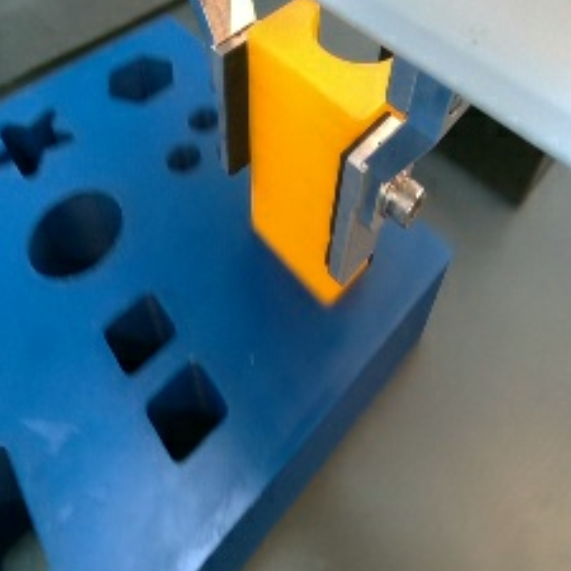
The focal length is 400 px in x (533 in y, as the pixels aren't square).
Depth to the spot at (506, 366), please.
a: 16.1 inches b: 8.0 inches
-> b: 8.0 inches
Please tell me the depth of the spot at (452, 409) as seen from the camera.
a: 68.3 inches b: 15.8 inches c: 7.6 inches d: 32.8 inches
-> c: 7.6 inches
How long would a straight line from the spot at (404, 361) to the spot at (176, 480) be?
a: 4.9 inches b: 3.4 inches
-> a: 4.9 inches
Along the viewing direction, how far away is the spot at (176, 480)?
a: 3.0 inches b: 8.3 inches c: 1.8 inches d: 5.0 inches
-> d: 5.0 inches
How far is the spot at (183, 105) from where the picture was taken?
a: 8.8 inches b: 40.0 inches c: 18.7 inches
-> a: 8.8 inches
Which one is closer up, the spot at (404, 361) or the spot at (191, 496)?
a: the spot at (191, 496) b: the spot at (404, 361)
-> a: the spot at (191, 496)
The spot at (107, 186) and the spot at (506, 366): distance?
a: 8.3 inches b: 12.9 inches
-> a: 8.3 inches
